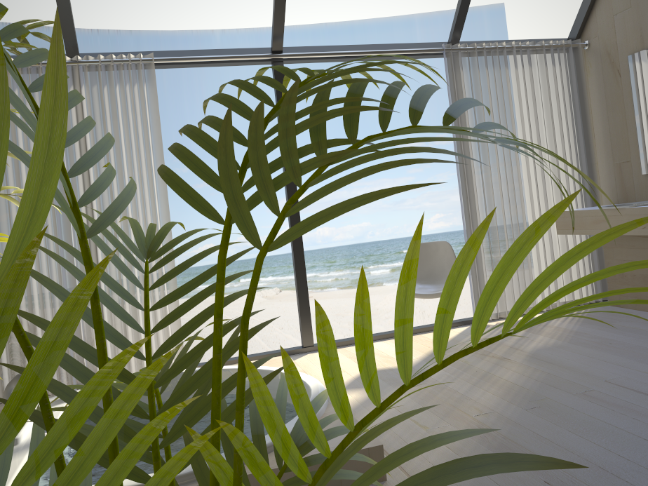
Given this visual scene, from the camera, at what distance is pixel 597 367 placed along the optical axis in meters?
3.24

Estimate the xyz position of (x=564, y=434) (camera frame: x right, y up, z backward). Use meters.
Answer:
(0.93, -0.73, -2.44)

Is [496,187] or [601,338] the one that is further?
[496,187]

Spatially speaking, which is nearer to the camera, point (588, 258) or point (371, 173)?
point (371, 173)

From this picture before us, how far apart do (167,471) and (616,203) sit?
494cm

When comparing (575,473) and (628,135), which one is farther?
(628,135)

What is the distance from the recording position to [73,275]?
72cm

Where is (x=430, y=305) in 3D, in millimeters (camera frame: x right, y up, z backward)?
(2548, -1487, -14985)

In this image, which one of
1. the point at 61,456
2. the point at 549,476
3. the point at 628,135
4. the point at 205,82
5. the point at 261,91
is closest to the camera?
the point at 61,456

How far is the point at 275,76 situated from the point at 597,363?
8.95ft

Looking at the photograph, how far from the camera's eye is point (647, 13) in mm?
4193

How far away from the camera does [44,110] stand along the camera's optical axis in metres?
0.42

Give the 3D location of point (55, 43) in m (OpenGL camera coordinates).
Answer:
(-0.17, 0.13, -0.38)

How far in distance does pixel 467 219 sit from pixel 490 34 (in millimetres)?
11474

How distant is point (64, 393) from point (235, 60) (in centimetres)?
386

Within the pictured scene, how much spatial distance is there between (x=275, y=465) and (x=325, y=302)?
1276 centimetres

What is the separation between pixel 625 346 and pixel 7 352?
3.66m

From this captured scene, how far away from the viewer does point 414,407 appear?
2.96 meters

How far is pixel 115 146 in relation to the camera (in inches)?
156

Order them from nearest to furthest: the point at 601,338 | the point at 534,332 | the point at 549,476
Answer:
the point at 549,476 → the point at 601,338 → the point at 534,332

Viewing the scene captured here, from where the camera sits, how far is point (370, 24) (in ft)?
48.1

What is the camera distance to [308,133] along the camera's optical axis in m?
14.7

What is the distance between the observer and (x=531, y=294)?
503 mm
